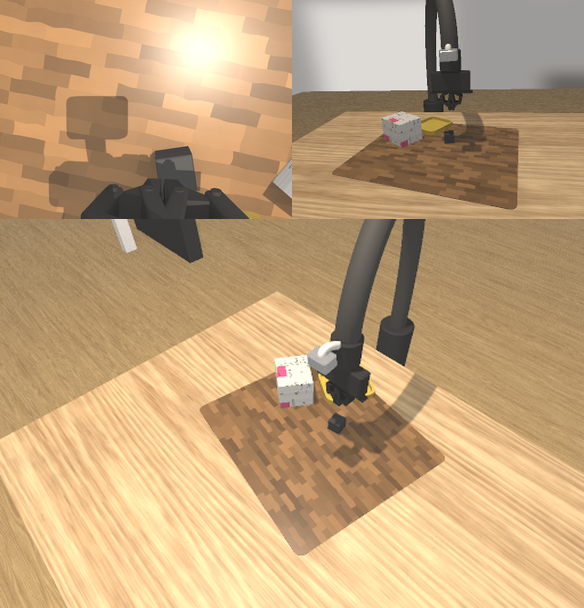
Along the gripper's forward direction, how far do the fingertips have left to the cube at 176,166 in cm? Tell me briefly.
About 7.5 centimeters along the axis.
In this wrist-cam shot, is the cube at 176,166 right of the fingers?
Yes
